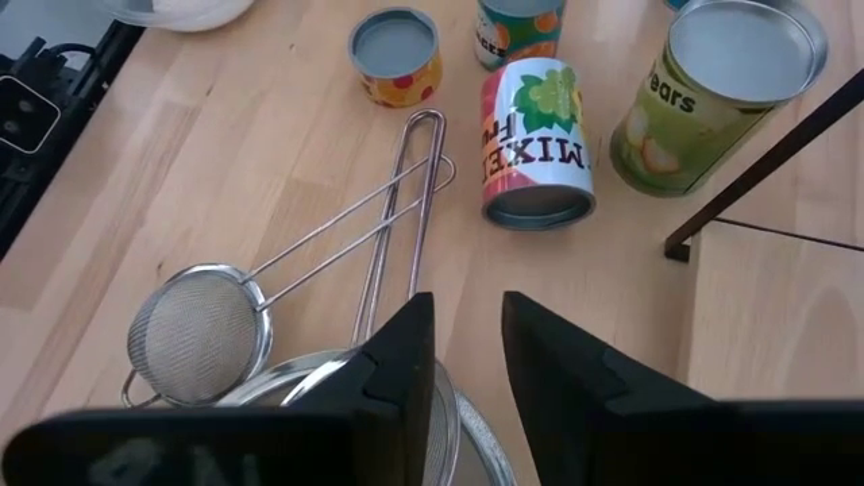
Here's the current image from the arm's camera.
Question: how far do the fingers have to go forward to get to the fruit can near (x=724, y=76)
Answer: approx. 11.7 centimetres

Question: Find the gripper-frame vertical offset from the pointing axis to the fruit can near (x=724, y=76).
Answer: up by 5.7 centimetres

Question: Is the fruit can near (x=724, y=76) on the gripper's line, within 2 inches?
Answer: no

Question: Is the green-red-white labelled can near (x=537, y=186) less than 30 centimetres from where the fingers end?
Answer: yes

